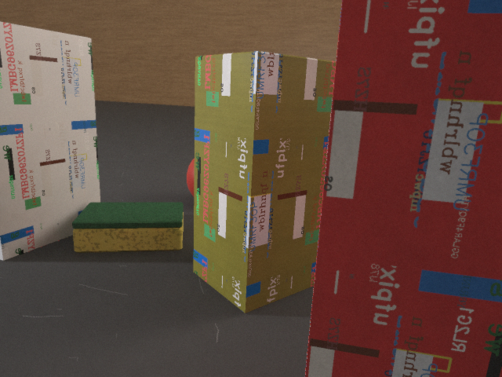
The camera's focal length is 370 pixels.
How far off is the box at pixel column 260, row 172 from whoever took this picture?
Approx. 0.213 m.

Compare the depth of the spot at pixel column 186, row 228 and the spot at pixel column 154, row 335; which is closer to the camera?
The spot at pixel column 154, row 335.

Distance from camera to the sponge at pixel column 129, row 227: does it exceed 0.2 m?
Yes.

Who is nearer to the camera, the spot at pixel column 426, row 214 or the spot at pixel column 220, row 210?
The spot at pixel column 426, row 214.

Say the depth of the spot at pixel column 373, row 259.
Approx. 0.093 m.

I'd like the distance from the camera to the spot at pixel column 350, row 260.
Approx. 0.095 m.

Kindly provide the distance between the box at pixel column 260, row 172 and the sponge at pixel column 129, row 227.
Approx. 0.145 m.

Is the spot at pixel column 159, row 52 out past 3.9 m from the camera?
No.

